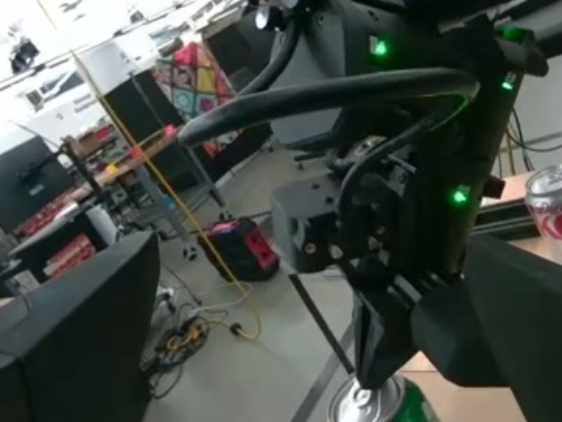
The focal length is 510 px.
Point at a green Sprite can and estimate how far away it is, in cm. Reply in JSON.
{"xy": [385, 413], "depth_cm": 31.1}
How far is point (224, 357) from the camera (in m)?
2.569
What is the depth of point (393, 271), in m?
0.272
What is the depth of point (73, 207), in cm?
319.6
